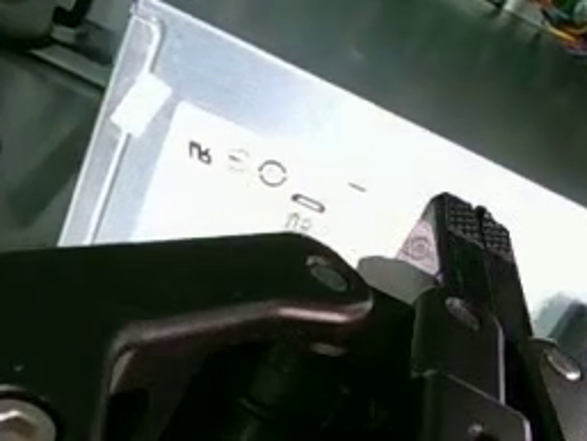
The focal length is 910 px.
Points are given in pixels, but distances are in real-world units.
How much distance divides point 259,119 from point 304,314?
107 millimetres

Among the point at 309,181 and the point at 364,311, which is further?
the point at 309,181

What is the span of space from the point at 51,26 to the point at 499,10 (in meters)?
0.169

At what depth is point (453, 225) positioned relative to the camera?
0.501 ft

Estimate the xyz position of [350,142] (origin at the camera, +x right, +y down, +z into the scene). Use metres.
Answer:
(0.013, -0.017, 0.206)

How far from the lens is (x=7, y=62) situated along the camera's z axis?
36.2 centimetres

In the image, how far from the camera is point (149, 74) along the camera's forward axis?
0.680 ft

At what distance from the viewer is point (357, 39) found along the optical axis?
0.233 m

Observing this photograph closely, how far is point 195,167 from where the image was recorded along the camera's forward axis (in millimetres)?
216

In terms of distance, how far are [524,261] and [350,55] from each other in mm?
64

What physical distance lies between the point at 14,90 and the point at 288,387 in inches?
10.50

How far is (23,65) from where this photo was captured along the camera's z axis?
14.37 inches

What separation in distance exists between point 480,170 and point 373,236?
3.0 cm

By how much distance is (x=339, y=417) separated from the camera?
0.369 ft

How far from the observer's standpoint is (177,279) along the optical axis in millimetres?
101

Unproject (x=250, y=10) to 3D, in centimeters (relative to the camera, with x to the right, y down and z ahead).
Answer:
(-0.9, -4.8, 21.7)

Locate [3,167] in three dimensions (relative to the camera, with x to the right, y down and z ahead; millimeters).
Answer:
(-91, -16, 302)

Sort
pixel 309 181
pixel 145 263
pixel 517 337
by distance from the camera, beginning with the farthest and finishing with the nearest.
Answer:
pixel 309 181
pixel 517 337
pixel 145 263

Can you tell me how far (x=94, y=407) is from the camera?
0.257 feet

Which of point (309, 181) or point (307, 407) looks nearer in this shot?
point (307, 407)

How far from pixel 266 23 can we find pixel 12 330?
0.472 ft

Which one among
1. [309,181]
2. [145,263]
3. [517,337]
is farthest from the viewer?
[309,181]
